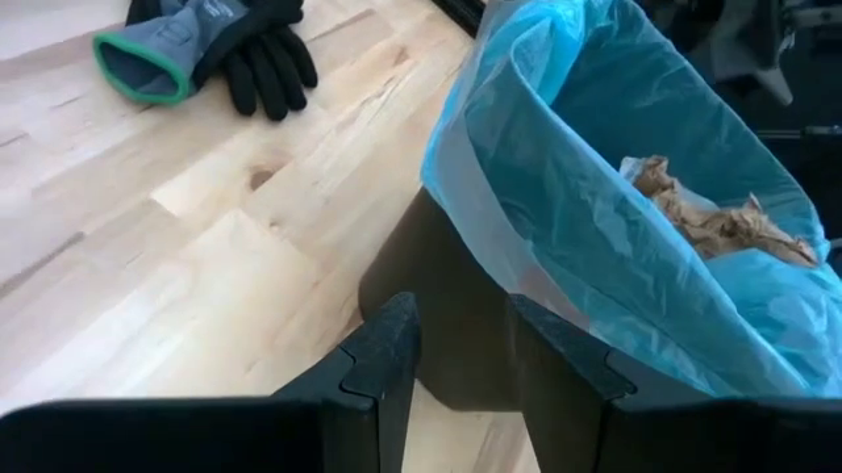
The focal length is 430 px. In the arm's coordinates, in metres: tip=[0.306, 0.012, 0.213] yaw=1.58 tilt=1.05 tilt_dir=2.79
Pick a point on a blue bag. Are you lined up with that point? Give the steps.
Blue bag: pixel (566, 171)
Spot straight below the gripper: (260, 441)
Offset right in the image ≈ 0.039 m
Offset up in the image ≈ 0.059 m
Image right, in the arm's axes = (cos(yaw), sin(yaw)) = (cos(1.58), sin(1.58)) = (-0.009, 1.000)
Image up, in the arm's axes = (-sin(yaw), cos(yaw)) = (-1.000, -0.009)
Move = offset right × image right + offset up × image up = 0.039 × (-0.009, 1.000) + 0.059 × (-1.000, -0.009) = (-0.059, 0.038) m
Goal = tip + move = (0.306, 0.012) + (-0.059, 0.038) = (0.247, 0.050) m
Distance to move = √((-0.059)² + 0.038²) = 0.070 m
Lined up (within 0.02 m)? 0.070 ≥ 0.02, so no
